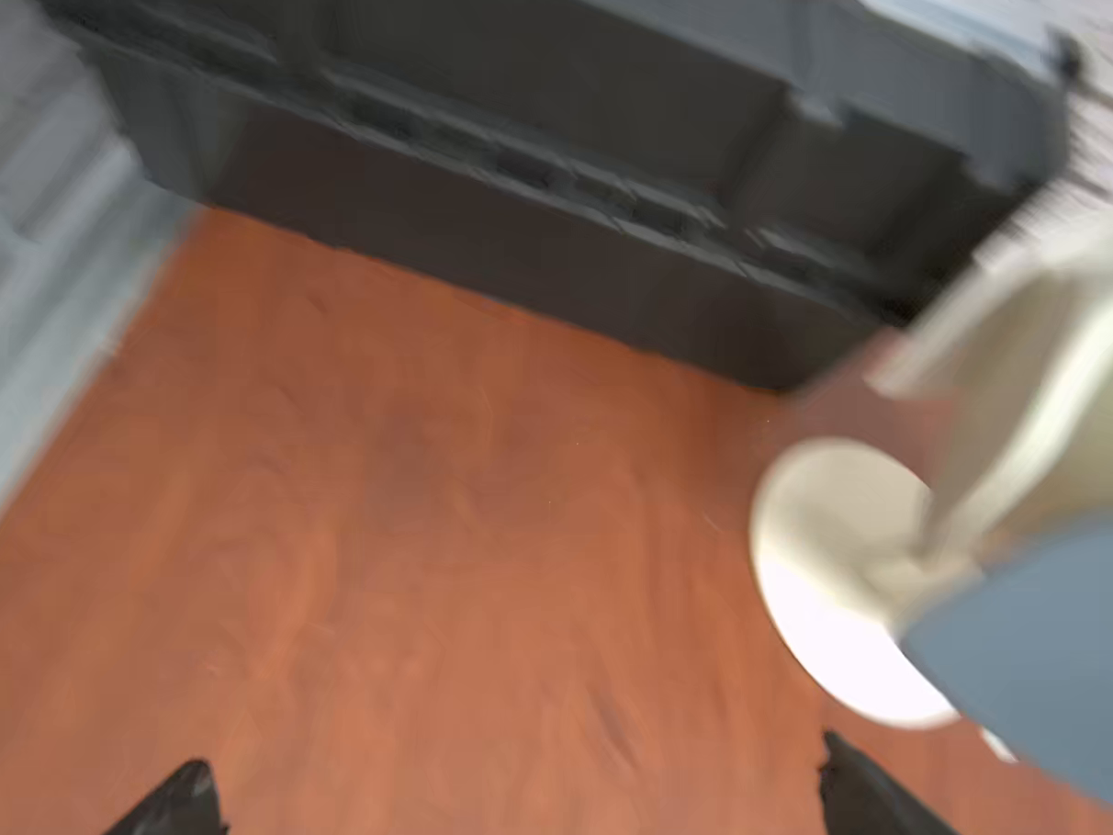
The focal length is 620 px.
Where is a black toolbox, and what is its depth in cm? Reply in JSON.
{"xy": [556, 80], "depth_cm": 23.0}
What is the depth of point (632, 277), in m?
0.300
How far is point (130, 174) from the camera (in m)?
0.327
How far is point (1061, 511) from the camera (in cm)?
18.7
